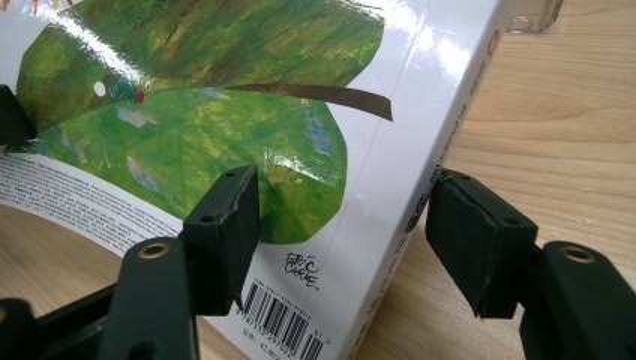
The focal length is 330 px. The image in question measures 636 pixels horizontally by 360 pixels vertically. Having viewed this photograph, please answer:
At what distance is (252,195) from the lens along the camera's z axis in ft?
0.299

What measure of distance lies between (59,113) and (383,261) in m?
0.151

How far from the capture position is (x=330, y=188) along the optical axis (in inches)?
3.96

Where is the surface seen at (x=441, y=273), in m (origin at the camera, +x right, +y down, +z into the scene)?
(0.048, 0.036, 0.126)

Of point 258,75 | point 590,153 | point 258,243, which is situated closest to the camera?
point 258,243

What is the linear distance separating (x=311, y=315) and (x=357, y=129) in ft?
0.194

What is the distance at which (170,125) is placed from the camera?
0.417 feet

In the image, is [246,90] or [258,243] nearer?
[258,243]

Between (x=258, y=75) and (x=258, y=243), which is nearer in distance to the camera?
(x=258, y=243)

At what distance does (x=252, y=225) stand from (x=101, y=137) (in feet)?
0.299

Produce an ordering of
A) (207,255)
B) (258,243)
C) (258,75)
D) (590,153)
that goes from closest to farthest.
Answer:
1. (207,255)
2. (258,243)
3. (258,75)
4. (590,153)

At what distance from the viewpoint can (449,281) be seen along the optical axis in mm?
123

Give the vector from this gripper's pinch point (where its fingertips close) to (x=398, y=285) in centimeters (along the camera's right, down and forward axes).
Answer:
(2.3, 3.3, 1.4)

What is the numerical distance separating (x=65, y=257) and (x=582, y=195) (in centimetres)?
24.9

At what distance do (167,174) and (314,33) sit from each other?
0.244 ft

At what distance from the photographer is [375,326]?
0.119 meters

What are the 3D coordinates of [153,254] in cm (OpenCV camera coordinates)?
(-3.3, 1.5, 6.6)

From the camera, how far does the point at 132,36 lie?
0.135 meters

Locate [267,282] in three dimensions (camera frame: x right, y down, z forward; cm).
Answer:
(-1.4, 3.0, 9.5)

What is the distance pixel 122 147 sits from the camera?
0.434ft

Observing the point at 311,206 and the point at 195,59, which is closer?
the point at 311,206

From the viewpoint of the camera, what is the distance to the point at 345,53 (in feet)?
0.307

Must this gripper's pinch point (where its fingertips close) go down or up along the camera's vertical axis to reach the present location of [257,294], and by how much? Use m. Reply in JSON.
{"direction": "down", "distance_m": 0.025}

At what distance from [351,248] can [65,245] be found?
0.174 m

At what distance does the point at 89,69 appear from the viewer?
139 millimetres

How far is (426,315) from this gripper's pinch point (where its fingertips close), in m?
0.051

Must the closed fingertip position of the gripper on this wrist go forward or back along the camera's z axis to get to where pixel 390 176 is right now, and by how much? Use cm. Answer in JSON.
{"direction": "back", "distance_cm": 2.7}
